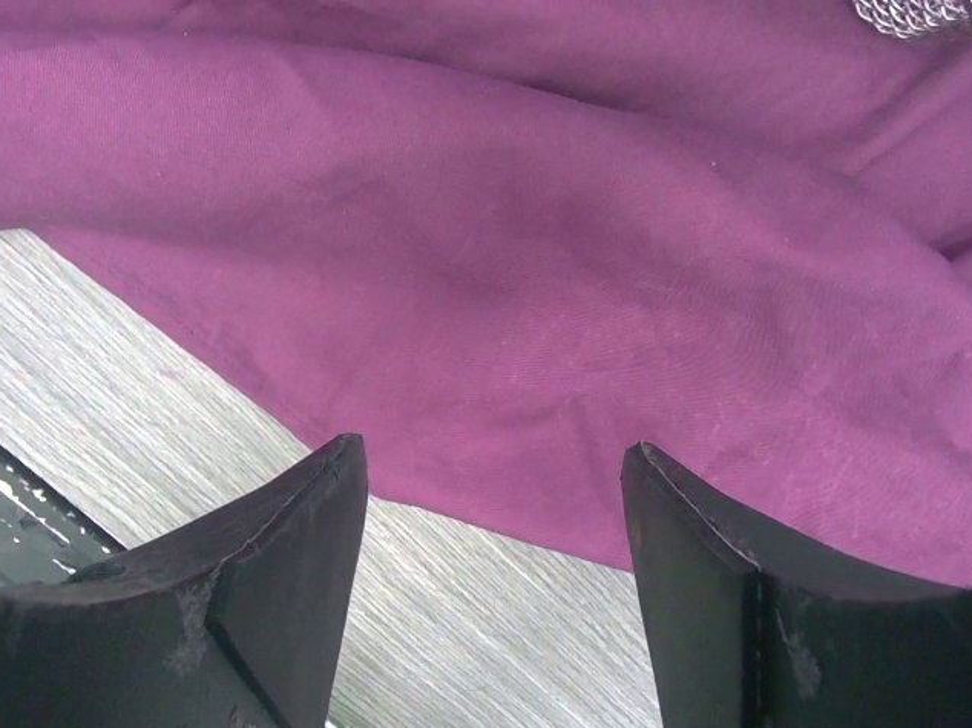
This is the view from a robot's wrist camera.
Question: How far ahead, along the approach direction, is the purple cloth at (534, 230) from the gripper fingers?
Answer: 4 inches.

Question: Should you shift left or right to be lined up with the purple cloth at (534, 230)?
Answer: Right.

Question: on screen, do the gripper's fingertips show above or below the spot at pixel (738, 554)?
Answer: Above.

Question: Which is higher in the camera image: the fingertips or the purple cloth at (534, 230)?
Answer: The purple cloth at (534, 230).

